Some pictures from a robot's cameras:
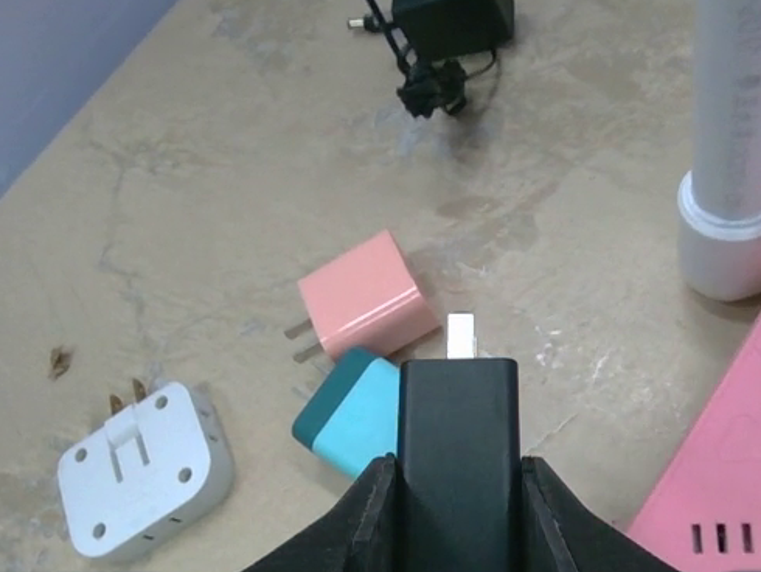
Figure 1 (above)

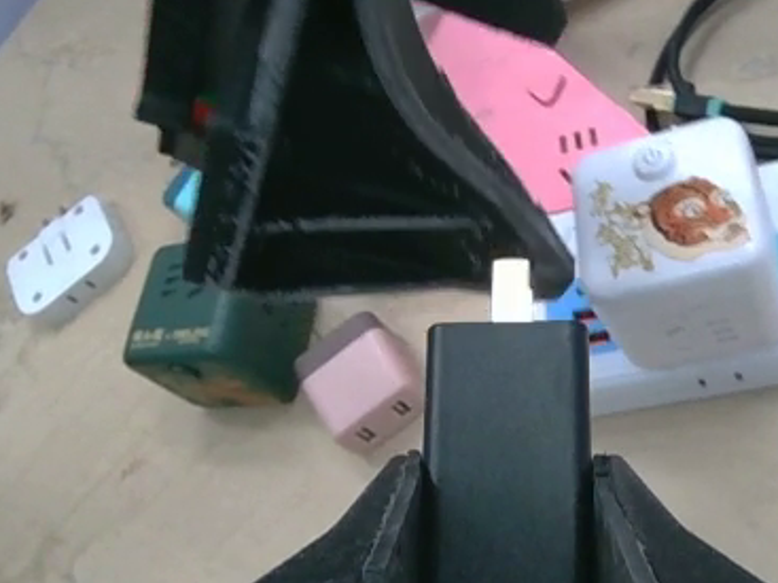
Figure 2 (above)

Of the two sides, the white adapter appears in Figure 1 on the left.
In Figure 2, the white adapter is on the right.
